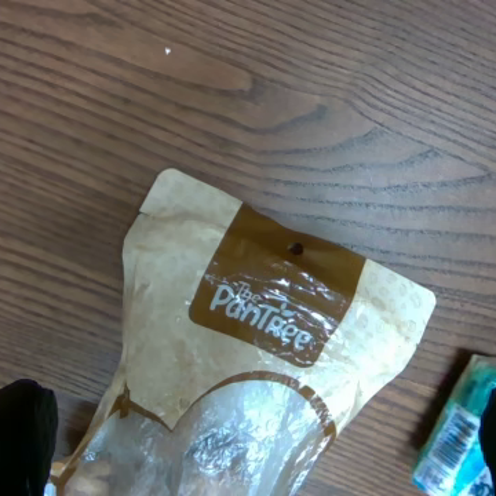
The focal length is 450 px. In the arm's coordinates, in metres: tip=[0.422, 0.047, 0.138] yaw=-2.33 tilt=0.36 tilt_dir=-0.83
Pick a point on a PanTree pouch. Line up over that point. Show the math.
PanTree pouch: at (273, 324)
Going straight down, the gripper lands at: (256, 295)
Error right in the picture ≈ 0.009 m
Error up in the picture ≈ -0.015 m
Picture right, in the arm's axes = (cos(yaw), sin(yaw)) = (cos(-2.33), sin(-2.33)) = (-0.688, -0.725)
Picture up, in the arm's axes = (-sin(yaw), cos(yaw)) = (0.725, -0.688)
Move = error right * picture right + error up * picture up = 0.009 * (-0.688, -0.725) + (-0.015) * (0.725, -0.688) = (-0.017, 0.004) m
Goal = tip + move = (0.422, 0.047) + (-0.017, 0.004) = (0.405, 0.051) m
Length of the move = sqrt((-0.017)^2 + 0.004^2) = 0.017 m
Lined up already (within 0.02 m)? 0.017 < 0.02, so yes
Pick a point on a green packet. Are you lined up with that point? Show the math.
Green packet: at (451, 473)
Going straight down, the gripper lands at: (256, 295)
Error right in the picture ≈ 0.099 m
Error up in the picture ≈ -0.090 m
Picture right, in the arm's axes = (cos(yaw), sin(yaw)) = (cos(-2.33), sin(-2.33)) = (-0.688, -0.725)
Picture up, in the arm's axes = (-sin(yaw), cos(yaw)) = (0.725, -0.688)
Move = error right * picture right + error up * picture up = 0.099 * (-0.688, -0.725) + (-0.090) * (0.725, -0.688) = (-0.133, -0.010) m
Goal = tip + move = (0.422, 0.047) + (-0.133, -0.010) = (0.289, 0.037) m
Length of the move = sqrt((-0.133)^2 + (-0.010)^2) = 0.133 m
Lined up (within 0.02 m)? 0.133 >= 0.02, so no
